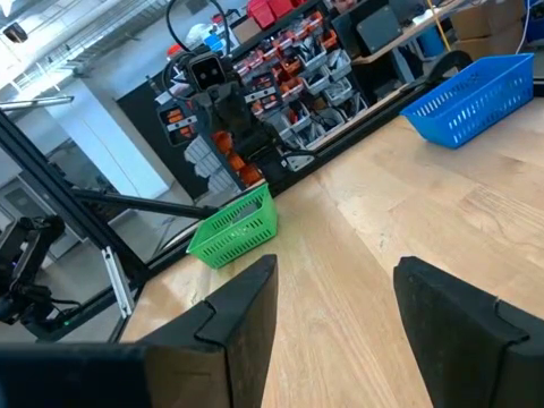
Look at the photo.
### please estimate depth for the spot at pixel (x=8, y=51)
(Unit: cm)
about 378.7 centimeters

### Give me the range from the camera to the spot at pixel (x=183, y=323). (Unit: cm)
about 6.7 centimeters

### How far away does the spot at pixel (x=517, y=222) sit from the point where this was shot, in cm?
about 30.7 centimeters

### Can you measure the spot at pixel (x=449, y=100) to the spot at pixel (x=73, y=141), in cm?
about 480.6 centimeters

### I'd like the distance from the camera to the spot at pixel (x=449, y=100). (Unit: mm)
about 553 millimeters

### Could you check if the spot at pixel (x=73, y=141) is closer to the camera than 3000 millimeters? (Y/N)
N

